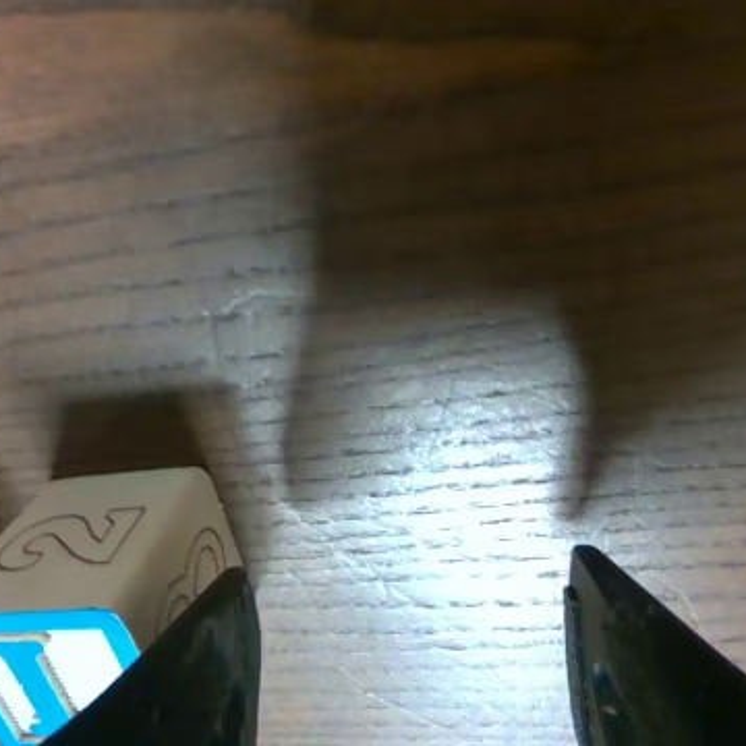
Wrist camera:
> With depth held fixed, what translation aligns the gripper with the block at pixel (117,546)? Use centimeters.
3.8 left and 1.1 up
> What's the camera's distance to the block at pixel (117,546)? Use centimeters. Digits only.
9.2
